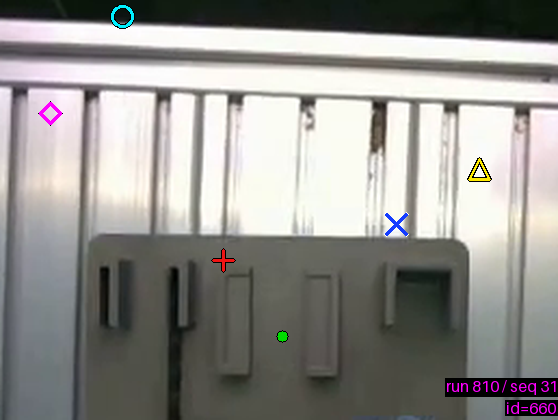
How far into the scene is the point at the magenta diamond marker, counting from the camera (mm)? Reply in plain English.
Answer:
In camera coordinates, the point at the magenta diamond marker has a depth of 498 millimetres.
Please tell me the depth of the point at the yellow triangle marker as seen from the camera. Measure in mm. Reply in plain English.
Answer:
As far as I can tell, the point at the yellow triangle marker is 478 millimetres from the camera.
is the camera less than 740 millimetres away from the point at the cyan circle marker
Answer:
No
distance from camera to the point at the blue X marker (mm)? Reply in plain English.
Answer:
The point at the blue X marker appears at a camera distance of 477 millimetres.
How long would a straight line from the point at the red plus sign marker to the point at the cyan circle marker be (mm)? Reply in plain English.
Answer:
The straight-line distance between the point at the red plus sign marker and the point at the cyan circle marker is 993 millimetres.
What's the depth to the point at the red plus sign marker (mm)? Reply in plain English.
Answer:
The estimated depth of the point at the red plus sign marker from the camera is 472 millimetres.
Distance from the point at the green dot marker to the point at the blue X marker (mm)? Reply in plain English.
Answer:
The direct distance between the point at the blue X marker and the point at the green dot marker works out to 89 millimetres.
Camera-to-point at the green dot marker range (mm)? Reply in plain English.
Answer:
Measured from the camera, the point at the green dot marker is 464 millimetres away.
